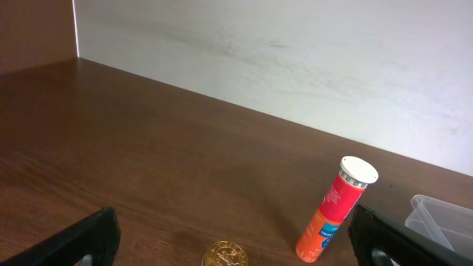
the white cap lateral displacement: right 10.9 cm
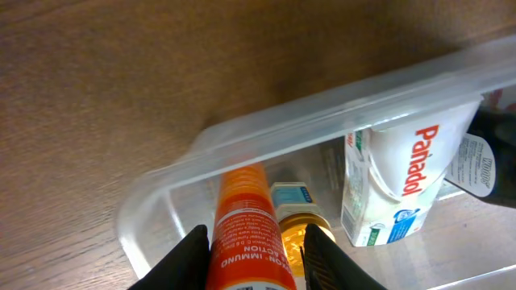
the container at (459,250) lateral displacement: right 18.2 cm
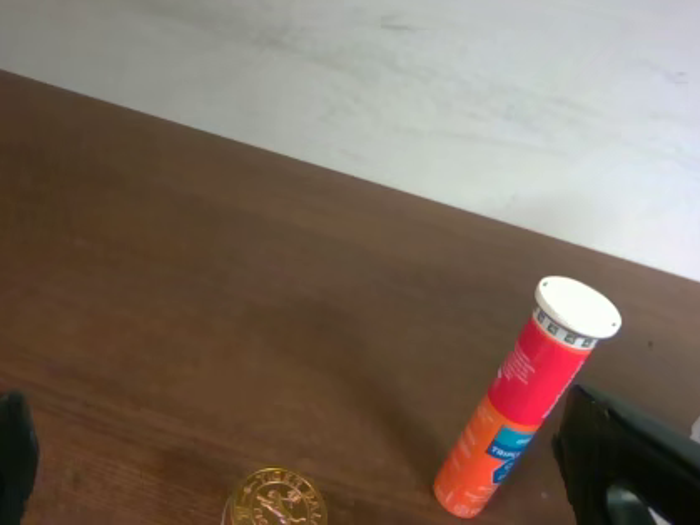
the white cap lateral displacement: right 10.9 cm
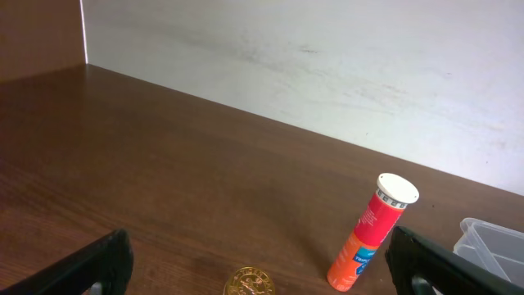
the container at (503,252) lateral displacement: right 25.4 cm
